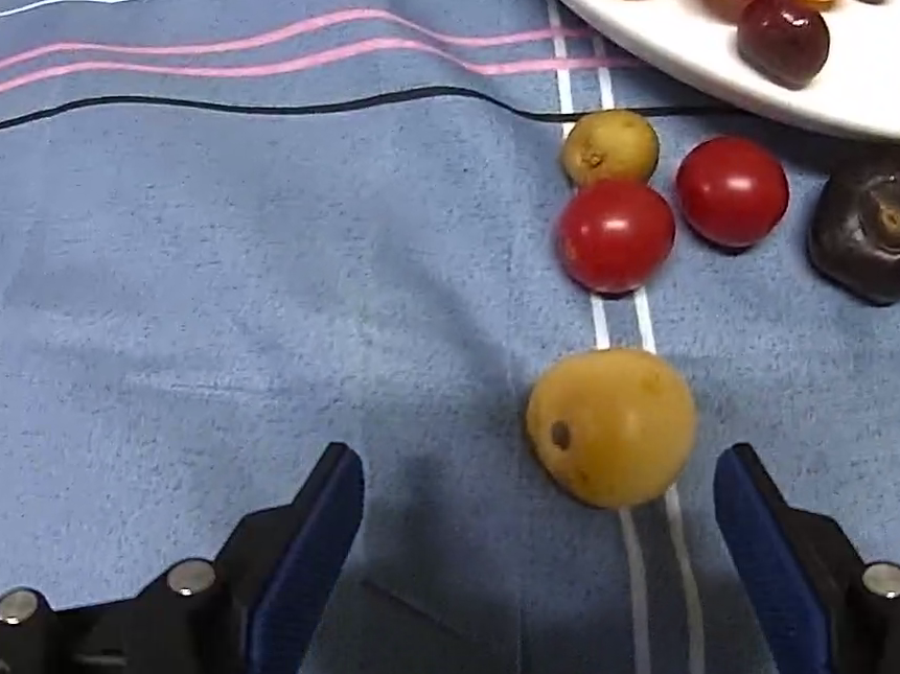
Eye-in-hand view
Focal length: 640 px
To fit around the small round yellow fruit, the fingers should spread 3.9 centimeters.
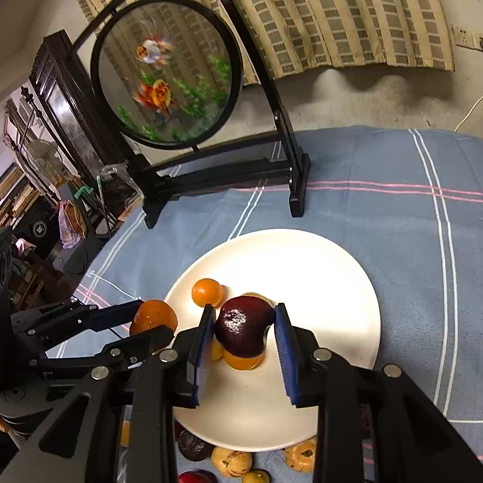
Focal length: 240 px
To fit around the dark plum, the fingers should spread 2.3 centimeters.
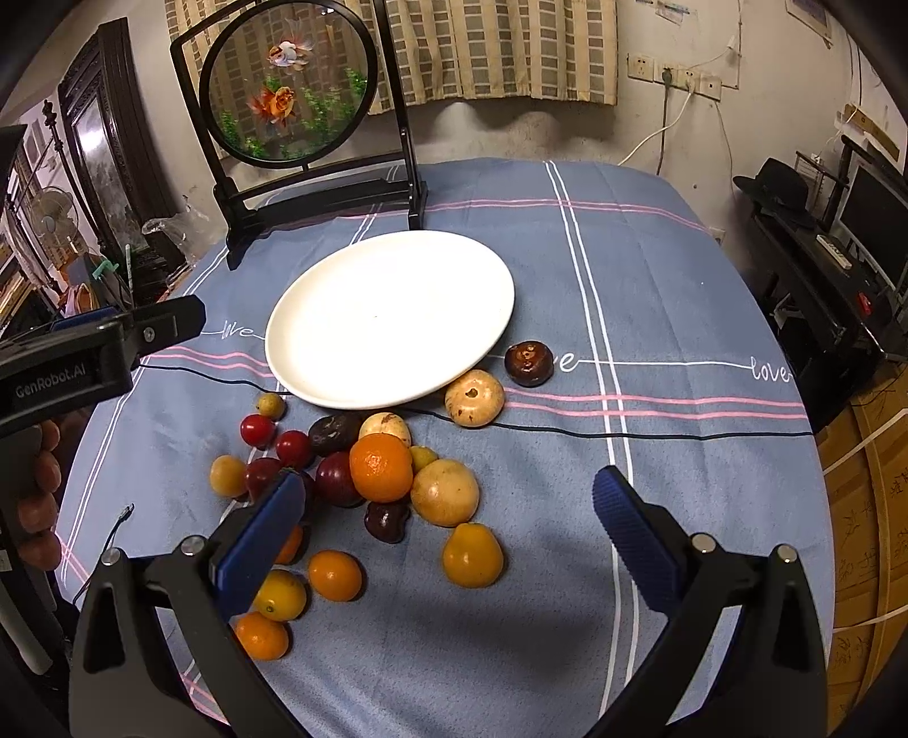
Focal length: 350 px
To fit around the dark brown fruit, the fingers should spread 4.1 centimeters.
